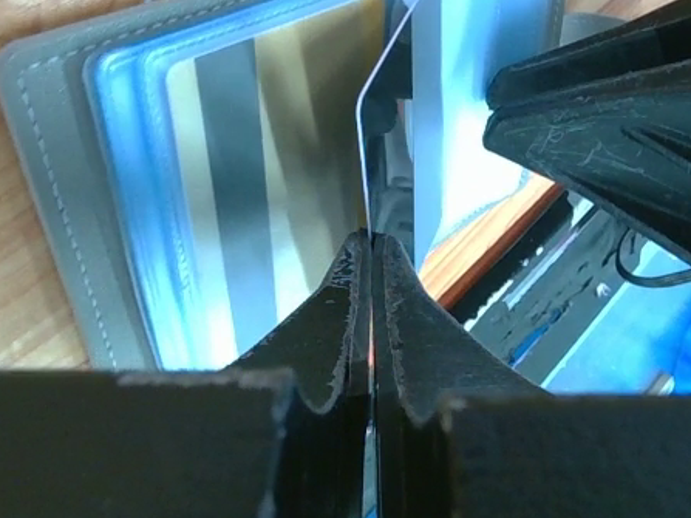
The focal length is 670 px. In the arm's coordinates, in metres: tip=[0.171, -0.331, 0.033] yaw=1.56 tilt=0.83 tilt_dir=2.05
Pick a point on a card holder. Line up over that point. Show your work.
Card holder: at (181, 101)
Spot straight below the gripper: (310, 208)
Gap right in the image ≈ -0.030 m
Gap up in the image ≈ 0.039 m
Image right, in the arm's axes = (cos(yaw), sin(yaw)) = (cos(1.56), sin(1.56)) = (0.011, 1.000)
Image up, in the arm's axes = (-sin(yaw), cos(yaw)) = (-1.000, 0.011)
Move = gap right · image right + gap up · image up = -0.030 · (0.011, 1.000) + 0.039 · (-1.000, 0.011) = (-0.039, -0.030) m
New position = tip + move = (0.171, -0.331) + (-0.039, -0.030) = (0.132, -0.361) m
Distance to move = √((-0.039)² + (-0.030)²) = 0.049 m
Lined up to begin with (within 0.02 m)? 0.049 ≥ 0.02, so no
